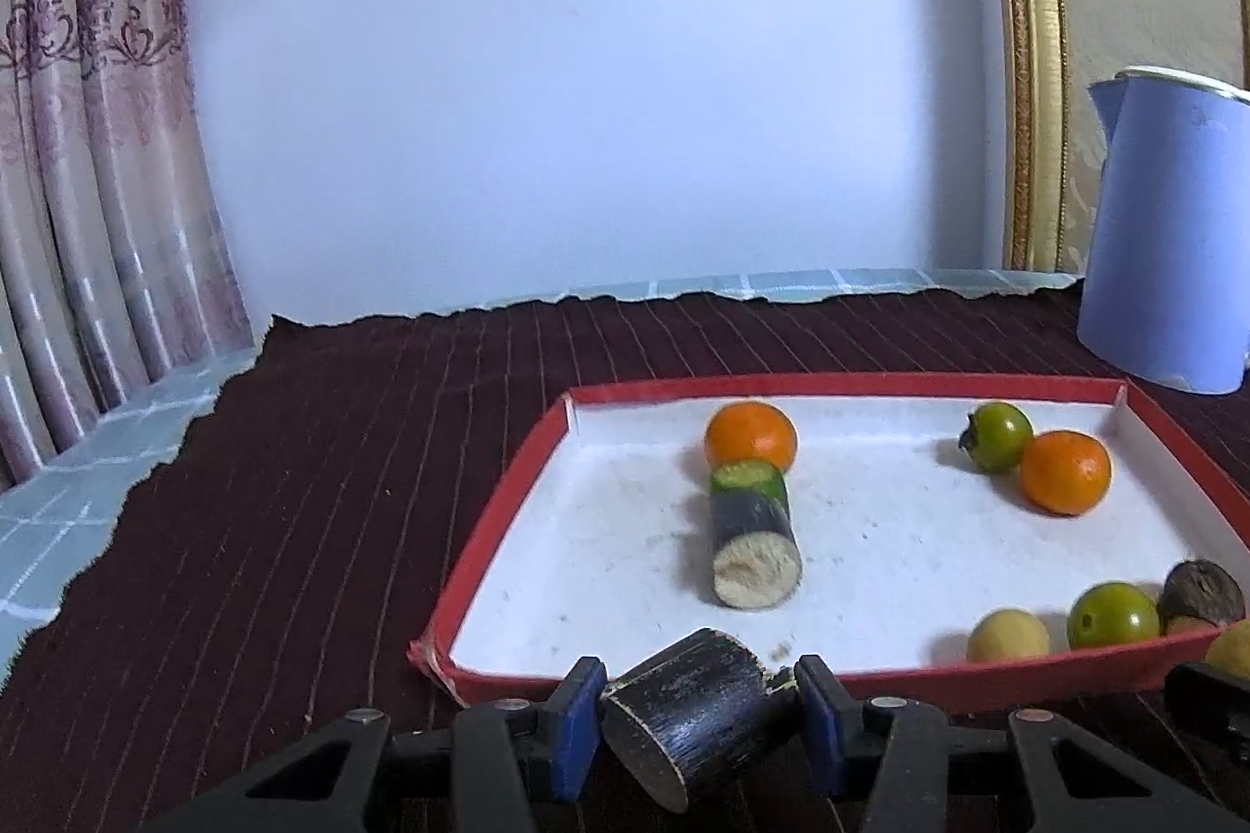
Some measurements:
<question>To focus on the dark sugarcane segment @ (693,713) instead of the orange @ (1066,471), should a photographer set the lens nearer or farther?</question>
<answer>Nearer</answer>
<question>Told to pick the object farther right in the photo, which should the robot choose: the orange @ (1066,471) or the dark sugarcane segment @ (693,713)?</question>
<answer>The orange</answer>
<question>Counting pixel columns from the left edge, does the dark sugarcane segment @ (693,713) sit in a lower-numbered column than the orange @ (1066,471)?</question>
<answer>Yes</answer>
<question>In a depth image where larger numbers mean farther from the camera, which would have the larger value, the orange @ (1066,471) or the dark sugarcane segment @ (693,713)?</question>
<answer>The orange</answer>
